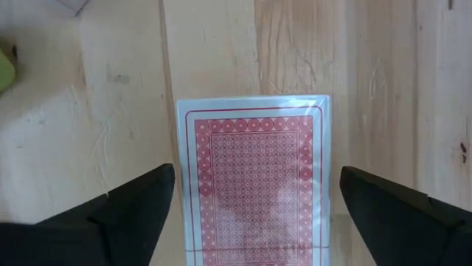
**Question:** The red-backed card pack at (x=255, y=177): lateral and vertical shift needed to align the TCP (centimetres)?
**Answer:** left: 0.1 cm / down: 0.7 cm

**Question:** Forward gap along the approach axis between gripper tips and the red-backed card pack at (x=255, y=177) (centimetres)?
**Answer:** 1.0 cm

